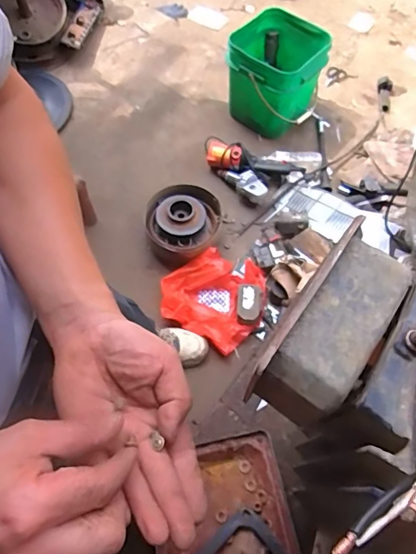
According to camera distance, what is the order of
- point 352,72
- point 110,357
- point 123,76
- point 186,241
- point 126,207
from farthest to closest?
point 352,72 > point 123,76 > point 126,207 > point 186,241 > point 110,357

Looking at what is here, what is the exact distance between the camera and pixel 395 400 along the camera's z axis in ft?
0.791

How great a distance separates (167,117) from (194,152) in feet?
0.748

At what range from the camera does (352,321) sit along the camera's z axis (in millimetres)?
259

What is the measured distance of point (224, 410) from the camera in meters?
0.491

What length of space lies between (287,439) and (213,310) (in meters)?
0.903

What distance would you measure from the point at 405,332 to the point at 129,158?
1.597 metres

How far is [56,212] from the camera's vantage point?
36.5 centimetres

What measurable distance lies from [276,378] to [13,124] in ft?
0.947

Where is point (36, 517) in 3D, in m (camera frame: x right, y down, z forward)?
(-0.089, 0.122, 0.248)

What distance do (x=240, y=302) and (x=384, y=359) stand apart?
3.681 ft

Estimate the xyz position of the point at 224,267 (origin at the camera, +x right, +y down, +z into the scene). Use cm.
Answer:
(5.3, -3.9, 141.8)

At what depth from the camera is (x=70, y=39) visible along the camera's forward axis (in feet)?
6.065

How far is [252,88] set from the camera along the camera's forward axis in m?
1.559

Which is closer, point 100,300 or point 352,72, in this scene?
point 100,300

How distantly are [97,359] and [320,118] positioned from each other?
65.00 inches

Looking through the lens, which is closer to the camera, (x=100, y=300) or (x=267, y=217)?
(x=100, y=300)

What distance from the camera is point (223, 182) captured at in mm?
1632

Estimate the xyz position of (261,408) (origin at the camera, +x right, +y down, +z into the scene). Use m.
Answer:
(0.056, 0.135, 0.491)

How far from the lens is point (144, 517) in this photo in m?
0.303

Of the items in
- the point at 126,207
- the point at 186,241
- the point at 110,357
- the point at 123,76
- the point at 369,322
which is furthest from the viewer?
the point at 123,76

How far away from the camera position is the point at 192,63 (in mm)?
1925
